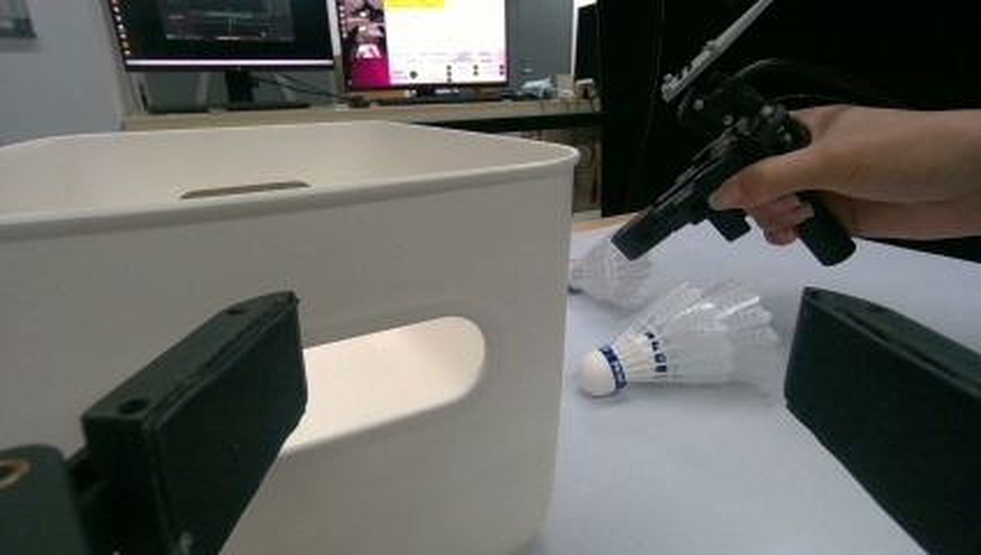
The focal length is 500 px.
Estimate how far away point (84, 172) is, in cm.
27.3
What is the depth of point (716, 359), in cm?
28.1
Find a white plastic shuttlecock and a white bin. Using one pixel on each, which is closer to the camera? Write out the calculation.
White plastic shuttlecock: pixel (676, 348), depth ≈ 28.0 cm
White bin: pixel (417, 243), depth ≈ 12.3 cm
Comparison: 12.3 < 28.0
Closer: white bin
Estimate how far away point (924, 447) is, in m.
0.064
